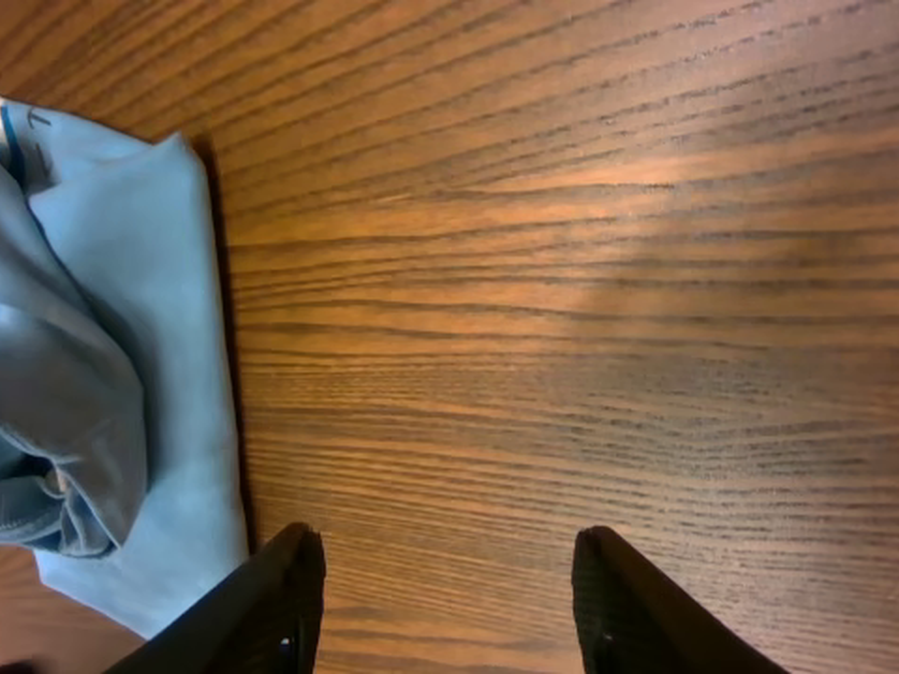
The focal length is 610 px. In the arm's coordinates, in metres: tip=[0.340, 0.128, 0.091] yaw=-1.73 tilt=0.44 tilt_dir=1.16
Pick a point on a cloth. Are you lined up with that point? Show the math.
Cloth: at (49, 212)
Where the gripper would land: (585, 356)
Gap right in the image: about -0.207 m
Gap up in the image: about 0.033 m
Image right, in the arm's axes = (cos(yaw), sin(yaw)) = (cos(-1.73), sin(-1.73)) = (-0.159, -0.987)
Image up, in the arm's axes = (-sin(yaw), cos(yaw)) = (0.987, -0.159)
Move = gap right * image right + gap up * image up = -0.207 * (-0.159, -0.987) + 0.033 * (0.987, -0.159) = (0.065, 0.199) m
Goal = tip + move = (0.340, 0.128) + (0.065, 0.199) = (0.405, 0.327) m
Distance to move = sqrt(0.065^2 + 0.199^2) = 0.209 m
Lined up (within 0.02 m)? 0.209 >= 0.02, so no
